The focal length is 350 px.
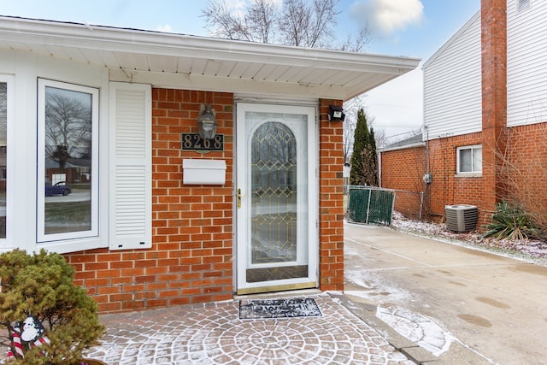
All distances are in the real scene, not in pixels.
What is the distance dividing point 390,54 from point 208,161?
2117 millimetres

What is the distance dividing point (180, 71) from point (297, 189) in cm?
180

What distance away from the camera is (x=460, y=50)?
10.0 meters

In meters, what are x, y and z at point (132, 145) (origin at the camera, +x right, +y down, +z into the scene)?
(-1.41, -0.37, 3.51)

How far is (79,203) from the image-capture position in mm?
3330

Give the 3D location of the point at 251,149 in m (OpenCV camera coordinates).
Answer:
(-0.25, -0.38, 3.97)

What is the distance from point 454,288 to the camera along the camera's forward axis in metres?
4.61

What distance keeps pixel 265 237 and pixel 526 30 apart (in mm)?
8422

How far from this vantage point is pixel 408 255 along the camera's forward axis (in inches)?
266

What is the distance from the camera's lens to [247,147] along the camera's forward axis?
395cm

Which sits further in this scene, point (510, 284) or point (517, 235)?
point (517, 235)

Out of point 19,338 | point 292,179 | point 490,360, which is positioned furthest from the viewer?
point 292,179

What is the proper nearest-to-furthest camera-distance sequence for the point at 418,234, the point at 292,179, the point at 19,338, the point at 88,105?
the point at 19,338, the point at 88,105, the point at 292,179, the point at 418,234

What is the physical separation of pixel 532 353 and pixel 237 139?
129 inches

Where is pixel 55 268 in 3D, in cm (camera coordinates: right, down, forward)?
(-122, 48, 196)

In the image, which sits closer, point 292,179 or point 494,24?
point 292,179

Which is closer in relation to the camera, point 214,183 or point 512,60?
point 214,183

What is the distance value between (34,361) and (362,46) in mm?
15959

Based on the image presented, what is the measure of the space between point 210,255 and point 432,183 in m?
9.39

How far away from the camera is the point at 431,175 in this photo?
11180 mm

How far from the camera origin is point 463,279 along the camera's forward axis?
507 centimetres

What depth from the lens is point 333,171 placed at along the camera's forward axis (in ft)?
13.4

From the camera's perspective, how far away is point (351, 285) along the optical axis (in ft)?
15.2
